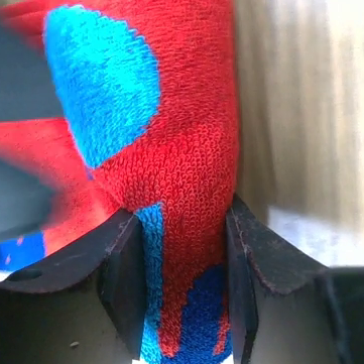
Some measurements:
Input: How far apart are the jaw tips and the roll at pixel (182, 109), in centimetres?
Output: 4.6 cm away.
